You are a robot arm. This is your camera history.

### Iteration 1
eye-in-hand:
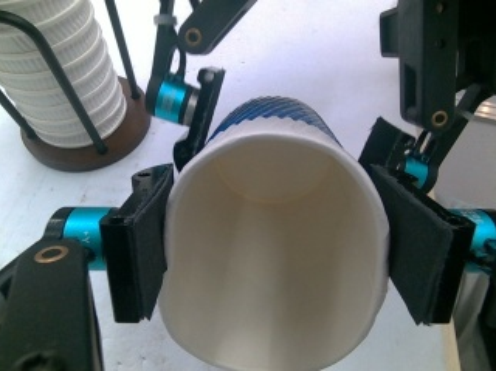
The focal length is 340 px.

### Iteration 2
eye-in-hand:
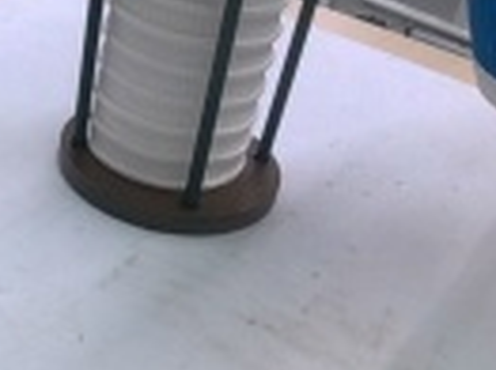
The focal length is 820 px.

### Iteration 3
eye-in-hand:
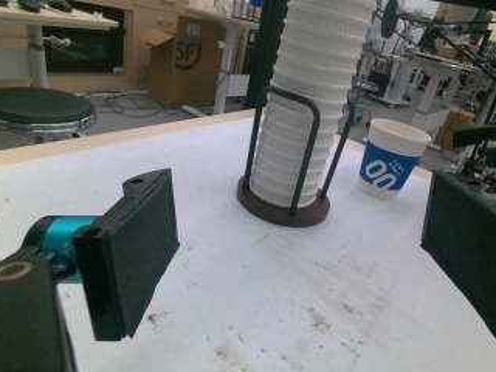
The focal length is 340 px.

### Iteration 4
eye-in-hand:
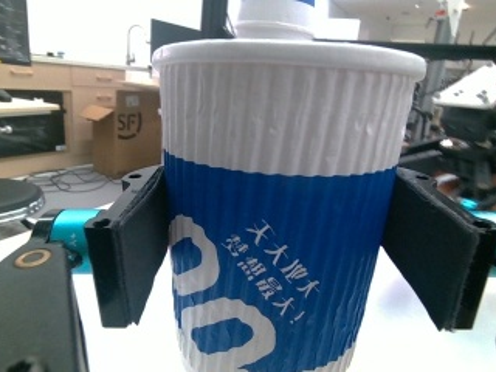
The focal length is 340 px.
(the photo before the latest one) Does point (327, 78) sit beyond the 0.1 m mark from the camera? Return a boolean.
True
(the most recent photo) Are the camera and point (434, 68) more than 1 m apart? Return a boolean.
True
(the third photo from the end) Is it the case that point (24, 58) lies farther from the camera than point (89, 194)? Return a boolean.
True
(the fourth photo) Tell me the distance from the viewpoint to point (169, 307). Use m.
0.305
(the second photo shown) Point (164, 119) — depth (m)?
0.349
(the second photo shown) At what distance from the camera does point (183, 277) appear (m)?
0.335
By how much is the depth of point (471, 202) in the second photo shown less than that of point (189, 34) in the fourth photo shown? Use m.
2.534
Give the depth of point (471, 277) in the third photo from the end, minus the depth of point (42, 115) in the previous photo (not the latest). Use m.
-0.613
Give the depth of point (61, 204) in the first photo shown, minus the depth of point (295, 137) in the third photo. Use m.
-0.066
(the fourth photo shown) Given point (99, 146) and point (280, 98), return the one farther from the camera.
point (99, 146)
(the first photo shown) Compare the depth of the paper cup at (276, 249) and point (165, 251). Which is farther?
paper cup at (276, 249)
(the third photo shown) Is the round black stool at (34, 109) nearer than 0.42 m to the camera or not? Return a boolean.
False
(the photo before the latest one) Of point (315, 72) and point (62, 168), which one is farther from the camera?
point (62, 168)
